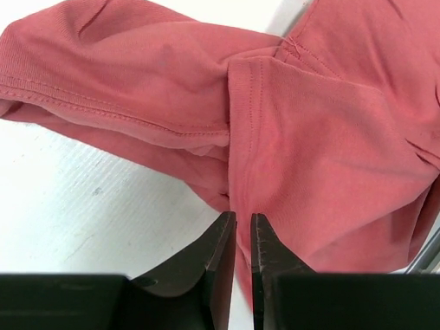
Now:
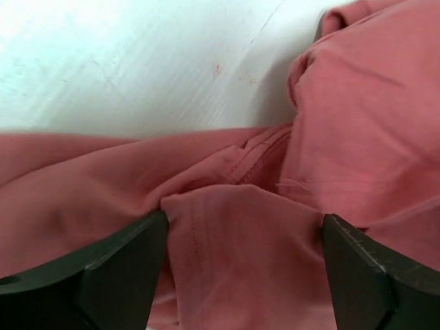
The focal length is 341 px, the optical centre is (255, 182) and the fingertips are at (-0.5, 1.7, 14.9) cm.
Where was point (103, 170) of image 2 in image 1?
[196, 37]
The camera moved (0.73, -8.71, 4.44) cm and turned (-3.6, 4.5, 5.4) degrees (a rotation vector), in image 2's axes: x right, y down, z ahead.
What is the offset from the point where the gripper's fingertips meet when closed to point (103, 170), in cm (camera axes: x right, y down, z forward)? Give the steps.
Same point in image 1: (196, 37)
Lens distortion: small
With the camera's turn undone = (196, 37) rotated by (3.6, -4.5, -5.4) degrees = (151, 16)
Shift in y = 16 − 170 = -154 px
Pixels from centre = 16 − 182 = -166 px
Depth = (focal length × move down − pixels from centre × move ahead) ÷ shift = (341 × (-8.71) − (-166) × 4.44) ÷ (-154) = (-2970.11 − (-737.04)) ÷ (-154) = -2233.07 ÷ (-154) = 14.5 cm
Right of the camera = (x − centre x) × depth ÷ focal length = (103 − 255) × 14.5 ÷ 341 = -6.5 cm
Down from the camera = (y − centre y) × depth ÷ focal length = (170 − 182) × 14.5 ÷ 341 = -0.5 cm
From the fingertips = (right, down, depth) − fingertips = (-6.5, -0.5, 14.5) − (-0.5, 1.7, 14.9) = (-6.0, -2.2, -0.4) cm
Is that point where the fingertips would close? no
